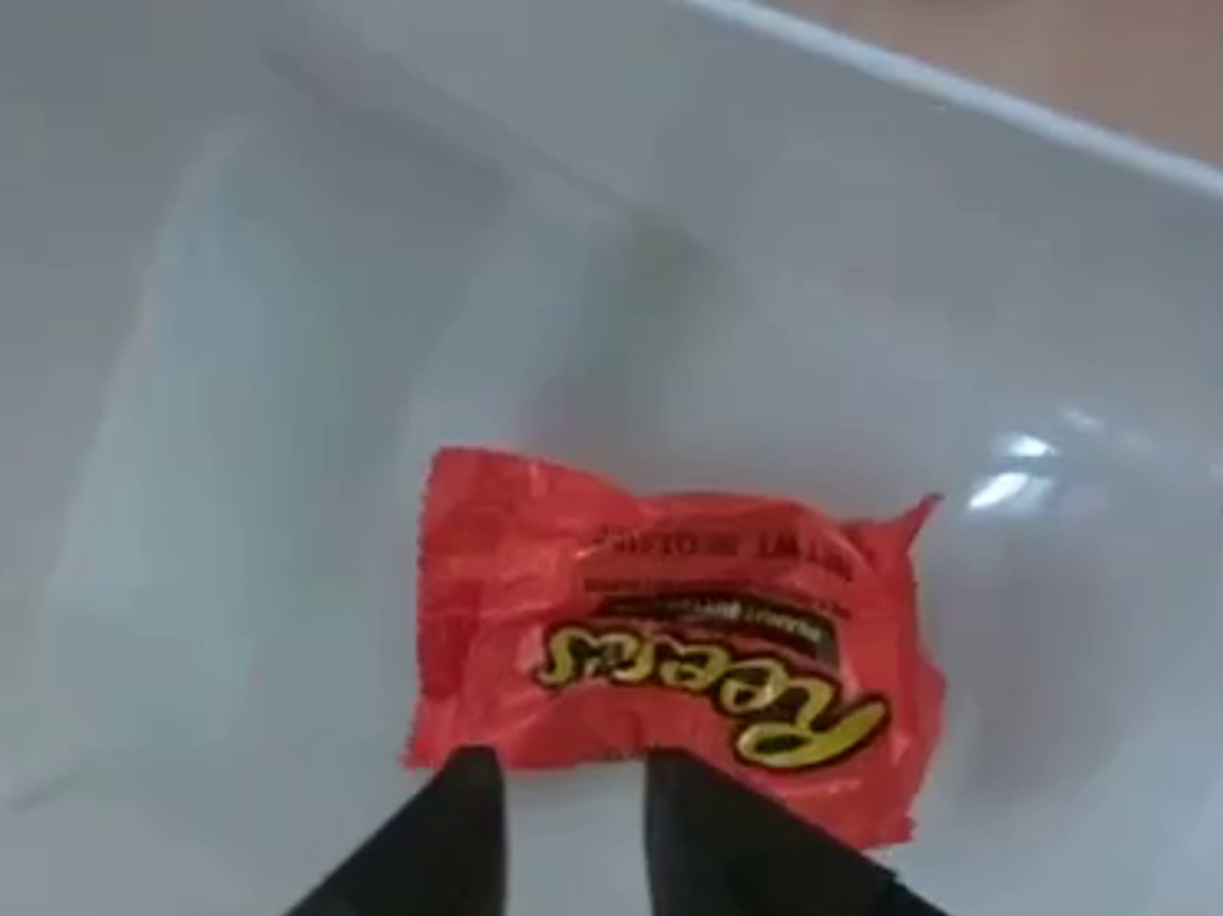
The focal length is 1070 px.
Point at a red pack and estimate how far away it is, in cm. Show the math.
Location: (692, 616)
Edges: (418, 621), (940, 676)
Apparent size = √((940 − 418)² + (676 − 621)²) = 525 px
Actual size ≈ 6.9 cm
Distance from the camera = focal length × actual size ÷ apparent size = 1070 × 6.9 ÷ 525 = 14.1 cm
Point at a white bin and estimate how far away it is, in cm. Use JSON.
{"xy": [636, 236], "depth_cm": 15.9}
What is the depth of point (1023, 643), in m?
0.152
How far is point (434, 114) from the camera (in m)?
0.166
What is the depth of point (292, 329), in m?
0.174
